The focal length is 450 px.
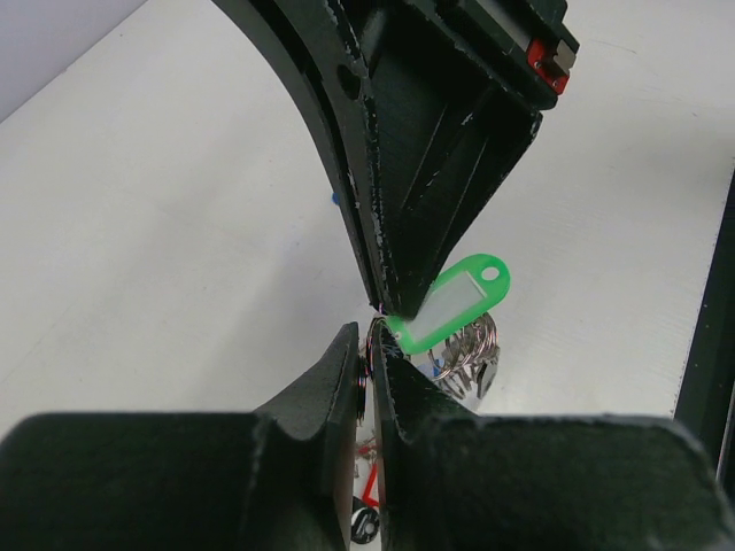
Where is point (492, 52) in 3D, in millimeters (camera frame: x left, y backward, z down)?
(-34, -125, -64)

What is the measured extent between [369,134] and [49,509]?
11.5 centimetres

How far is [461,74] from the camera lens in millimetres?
134

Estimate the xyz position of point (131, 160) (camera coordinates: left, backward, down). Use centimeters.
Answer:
(24.0, -44.9, -12.3)

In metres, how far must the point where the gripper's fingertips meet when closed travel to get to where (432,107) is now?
0.07

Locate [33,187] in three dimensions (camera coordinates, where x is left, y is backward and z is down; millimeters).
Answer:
(335, -444, -95)

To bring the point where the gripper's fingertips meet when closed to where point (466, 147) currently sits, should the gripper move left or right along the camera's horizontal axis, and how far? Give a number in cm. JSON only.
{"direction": "right", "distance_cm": 3.3}

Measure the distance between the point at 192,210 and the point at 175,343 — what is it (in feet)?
0.42

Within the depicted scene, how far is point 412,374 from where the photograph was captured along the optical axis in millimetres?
100

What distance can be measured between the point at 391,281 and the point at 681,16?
1.750ft

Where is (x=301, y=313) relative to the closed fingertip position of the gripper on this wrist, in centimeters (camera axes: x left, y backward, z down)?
(5.1, -20.0, 0.7)

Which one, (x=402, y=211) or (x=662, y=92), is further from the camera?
(x=662, y=92)

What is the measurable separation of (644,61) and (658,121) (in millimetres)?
83

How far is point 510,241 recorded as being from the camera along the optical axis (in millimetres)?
363

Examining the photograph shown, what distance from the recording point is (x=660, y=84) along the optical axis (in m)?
0.43

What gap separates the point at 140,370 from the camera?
0.34 m

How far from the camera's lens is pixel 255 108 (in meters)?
0.47

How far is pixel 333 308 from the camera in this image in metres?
0.35

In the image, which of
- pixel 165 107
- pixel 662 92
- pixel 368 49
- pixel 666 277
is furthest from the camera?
pixel 165 107

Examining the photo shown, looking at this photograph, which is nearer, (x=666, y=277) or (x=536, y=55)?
(x=536, y=55)

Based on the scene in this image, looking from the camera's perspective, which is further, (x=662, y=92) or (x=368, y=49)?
(x=662, y=92)

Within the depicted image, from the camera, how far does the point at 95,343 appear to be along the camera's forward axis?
13.94 inches

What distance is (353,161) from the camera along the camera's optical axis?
0.454ft

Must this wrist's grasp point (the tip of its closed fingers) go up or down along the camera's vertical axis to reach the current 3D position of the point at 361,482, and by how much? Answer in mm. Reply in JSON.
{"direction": "down", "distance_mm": 111}

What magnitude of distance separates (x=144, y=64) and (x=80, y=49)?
98mm

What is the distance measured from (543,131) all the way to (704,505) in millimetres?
438

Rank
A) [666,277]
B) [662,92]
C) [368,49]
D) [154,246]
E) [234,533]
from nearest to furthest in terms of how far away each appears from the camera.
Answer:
[234,533] → [368,49] → [666,277] → [154,246] → [662,92]
